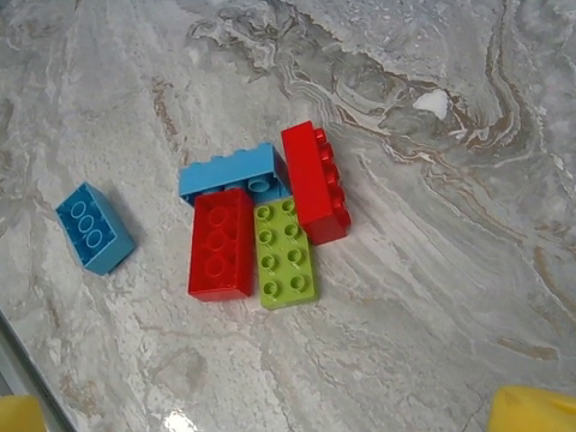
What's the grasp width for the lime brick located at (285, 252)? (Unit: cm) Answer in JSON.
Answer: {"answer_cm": 3.1}
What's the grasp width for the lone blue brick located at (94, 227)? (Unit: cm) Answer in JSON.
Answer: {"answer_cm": 3.6}
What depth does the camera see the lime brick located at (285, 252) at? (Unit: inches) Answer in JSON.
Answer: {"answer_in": 10.6}
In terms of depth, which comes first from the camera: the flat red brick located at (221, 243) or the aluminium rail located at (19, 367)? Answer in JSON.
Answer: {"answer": "flat red brick"}
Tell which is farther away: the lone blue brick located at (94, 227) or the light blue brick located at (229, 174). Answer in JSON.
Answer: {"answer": "lone blue brick"}
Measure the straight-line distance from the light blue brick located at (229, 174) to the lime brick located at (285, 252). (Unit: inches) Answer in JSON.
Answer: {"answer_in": 2.3}
